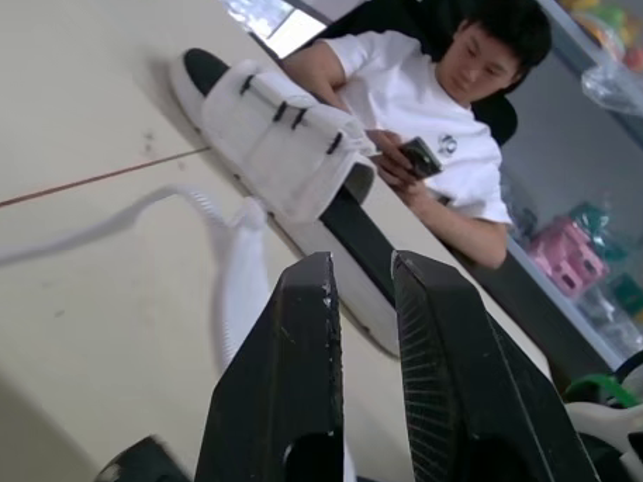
Operator: Say whether the seated person at (425, 122) is located less than 700 mm from the camera that shot this. Yes or no?
Robot: no
Operator: Range to pixel (175, 141)? (in mm)
Robot: 335 mm
Operator: What's nearer the camera in this picture, pixel (80, 467) or pixel (148, 59)?
Robot: pixel (80, 467)
Operator: In this photo, does pixel (256, 94) lie less than 720 mm from the point the shot was taken from? Yes or no?
Robot: yes
Operator: What's farther from the viewpoint: pixel (158, 69) or pixel (135, 450)?
Robot: pixel (158, 69)
Operator: What's the camera's distance to pixel (248, 76)? (in mm)
Robot: 352 mm
